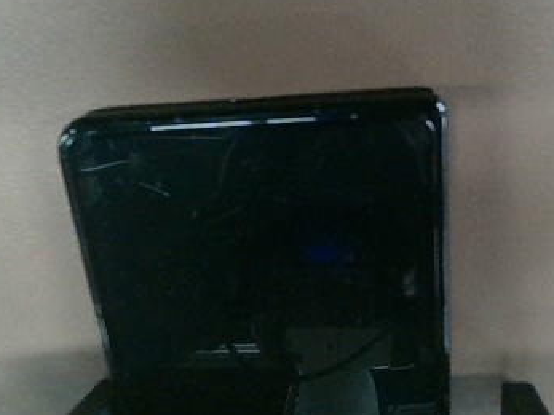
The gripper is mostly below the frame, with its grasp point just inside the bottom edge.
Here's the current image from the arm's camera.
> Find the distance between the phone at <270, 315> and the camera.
12.2 cm
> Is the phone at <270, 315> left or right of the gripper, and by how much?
Left by 0.9 cm
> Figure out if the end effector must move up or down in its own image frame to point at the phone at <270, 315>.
Up
